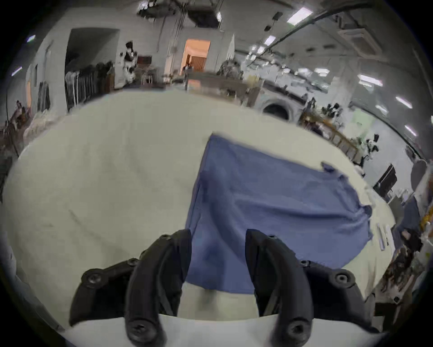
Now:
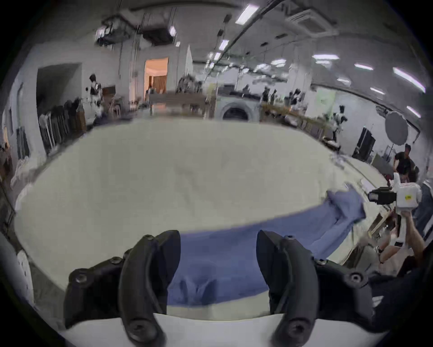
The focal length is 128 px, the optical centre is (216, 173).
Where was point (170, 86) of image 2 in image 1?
[209, 68]
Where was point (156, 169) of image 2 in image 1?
[193, 159]
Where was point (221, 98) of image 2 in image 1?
[265, 91]
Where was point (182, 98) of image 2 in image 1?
[220, 81]
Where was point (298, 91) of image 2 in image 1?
[337, 105]
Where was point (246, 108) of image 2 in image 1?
[288, 108]
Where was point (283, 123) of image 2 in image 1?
[317, 133]
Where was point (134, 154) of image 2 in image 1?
[162, 128]
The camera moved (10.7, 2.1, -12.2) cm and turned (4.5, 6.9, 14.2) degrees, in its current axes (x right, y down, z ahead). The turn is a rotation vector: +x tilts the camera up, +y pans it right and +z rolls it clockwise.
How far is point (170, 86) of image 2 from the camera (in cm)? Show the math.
Same point in image 1: (209, 68)
Lens distortion: too large to triangulate
Estimated depth ~ 483.3 cm
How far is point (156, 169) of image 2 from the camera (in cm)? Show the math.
Same point in image 1: (193, 159)
Lens distortion: too large to triangulate
Estimated depth ~ 37.3 cm
